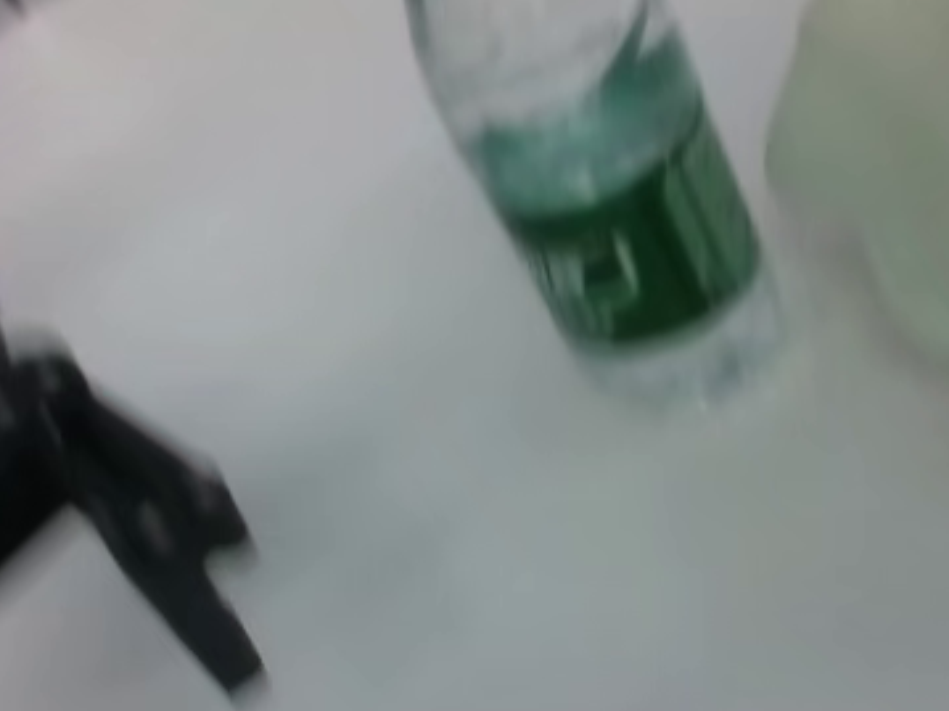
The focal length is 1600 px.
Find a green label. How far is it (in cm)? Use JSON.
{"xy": [630, 270], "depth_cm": 38.5}
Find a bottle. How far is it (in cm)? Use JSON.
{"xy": [553, 59], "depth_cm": 34.9}
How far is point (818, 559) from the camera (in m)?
0.383
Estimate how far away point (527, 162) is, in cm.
36.5
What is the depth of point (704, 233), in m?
0.386
